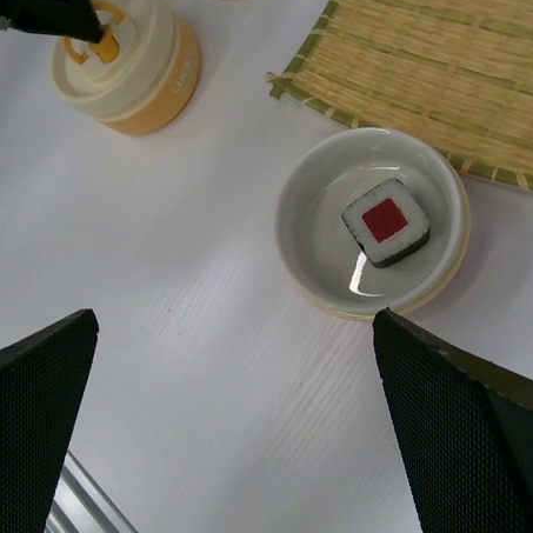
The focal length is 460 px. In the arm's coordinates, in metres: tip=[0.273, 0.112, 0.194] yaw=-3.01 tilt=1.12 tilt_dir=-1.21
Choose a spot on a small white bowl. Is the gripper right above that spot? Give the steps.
Small white bowl: pixel (328, 267)
Spot straight below the gripper: (347, 334)
Offset right in the image ≈ -0.007 m
Offset up in the image ≈ 0.043 m
Image right, in the arm's axes = (cos(yaw), sin(yaw)) = (cos(-3.01), sin(-3.01)) = (-0.991, -0.131)
Image up, in the arm's axes = (-sin(yaw), cos(yaw)) = (0.131, -0.991)
Move = offset right × image right + offset up × image up = -0.007 × (-0.991, -0.131) + 0.043 × (0.131, -0.991) = (0.013, -0.042) m
New position = tip + move = (0.273, 0.112) + (0.013, -0.042) = (0.286, 0.070) m
Length of the move = √(0.013² + (-0.042)²) = 0.044 m
Lined up (within 0.02 m)? 0.044 ≥ 0.02, so no
